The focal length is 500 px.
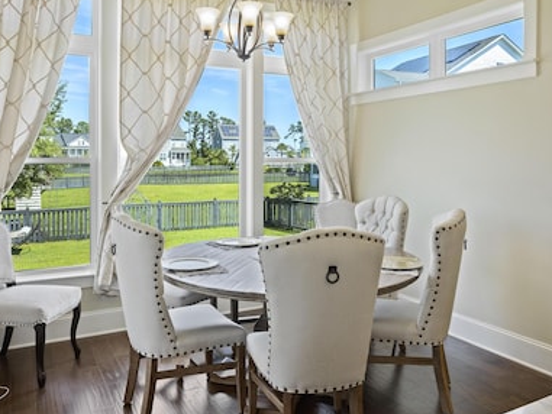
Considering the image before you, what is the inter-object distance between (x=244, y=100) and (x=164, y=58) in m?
0.88

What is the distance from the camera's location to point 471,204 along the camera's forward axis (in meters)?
3.79

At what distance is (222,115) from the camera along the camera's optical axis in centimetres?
450

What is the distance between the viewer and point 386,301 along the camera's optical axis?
3069 mm

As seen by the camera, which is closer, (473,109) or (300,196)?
(473,109)

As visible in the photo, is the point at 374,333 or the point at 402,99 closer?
the point at 374,333

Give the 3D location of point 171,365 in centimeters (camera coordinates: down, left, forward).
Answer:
(103, 68, 340)

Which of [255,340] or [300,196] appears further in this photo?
[300,196]

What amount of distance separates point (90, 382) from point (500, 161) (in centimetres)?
307

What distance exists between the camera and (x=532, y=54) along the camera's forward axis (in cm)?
326

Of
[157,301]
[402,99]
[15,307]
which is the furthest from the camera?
[402,99]

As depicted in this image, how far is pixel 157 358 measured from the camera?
2565 mm

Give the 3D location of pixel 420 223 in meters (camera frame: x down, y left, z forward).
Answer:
(0.13, -1.21, 4.24)

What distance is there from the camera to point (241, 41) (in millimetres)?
3021

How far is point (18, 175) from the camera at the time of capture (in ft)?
12.0

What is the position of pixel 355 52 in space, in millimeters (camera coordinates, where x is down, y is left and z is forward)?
(-1529, -787, 4889)

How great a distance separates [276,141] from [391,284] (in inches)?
101

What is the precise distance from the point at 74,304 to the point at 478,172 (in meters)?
2.98

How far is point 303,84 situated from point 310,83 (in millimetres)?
84

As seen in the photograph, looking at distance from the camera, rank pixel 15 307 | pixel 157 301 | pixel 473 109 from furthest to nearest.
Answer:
pixel 473 109, pixel 15 307, pixel 157 301

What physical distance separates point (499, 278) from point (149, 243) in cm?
251

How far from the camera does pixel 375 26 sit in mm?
4655

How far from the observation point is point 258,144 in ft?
15.2
